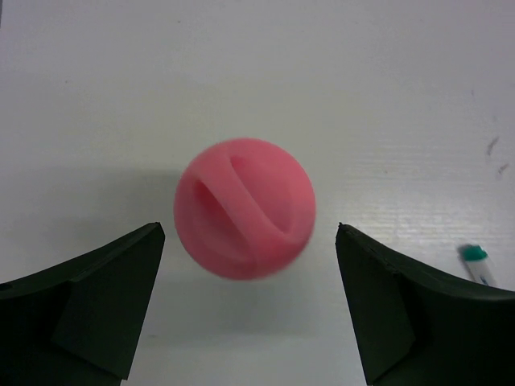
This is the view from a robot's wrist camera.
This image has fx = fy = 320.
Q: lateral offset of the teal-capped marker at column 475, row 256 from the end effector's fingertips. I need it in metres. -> Right: 0.144 m
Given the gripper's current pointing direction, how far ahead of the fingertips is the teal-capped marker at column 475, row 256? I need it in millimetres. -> 14 mm
